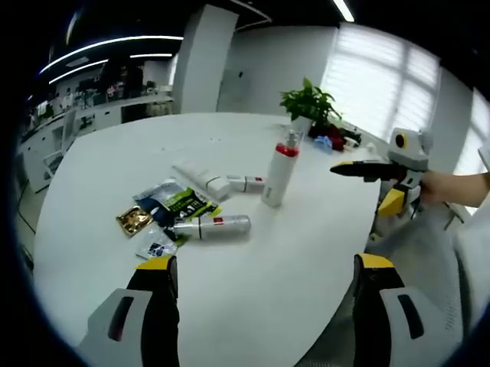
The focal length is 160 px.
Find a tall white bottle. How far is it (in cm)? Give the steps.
Pixel: (285, 157)
Edge pixels: (270, 165), (292, 171)
Size in the image = sqrt((292 - 270)^2 + (171 - 165)^2) = 23 px
Real size ≈ 4.1 cm
Depth = focal length * real size / size in the image = 160 * 4.1 / 23 = 28.5 cm
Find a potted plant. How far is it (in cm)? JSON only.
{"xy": [308, 105], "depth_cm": 82.6}
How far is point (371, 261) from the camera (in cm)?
7.9
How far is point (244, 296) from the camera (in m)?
0.177
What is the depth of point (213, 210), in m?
0.294
